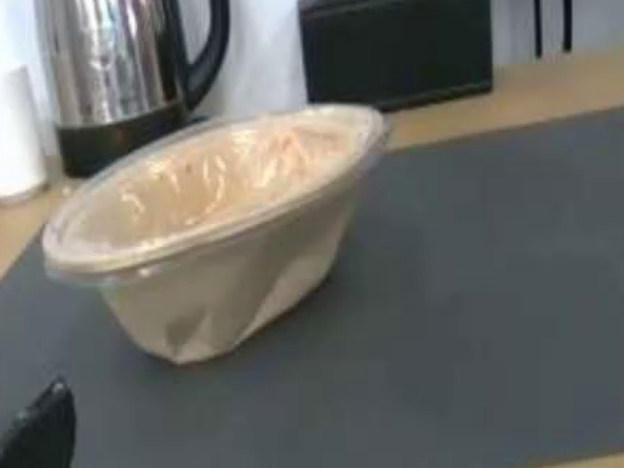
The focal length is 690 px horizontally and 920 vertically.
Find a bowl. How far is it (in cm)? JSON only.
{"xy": [207, 234], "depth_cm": 30.5}
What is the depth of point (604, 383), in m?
0.29
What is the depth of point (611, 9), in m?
2.83
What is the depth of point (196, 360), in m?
0.37
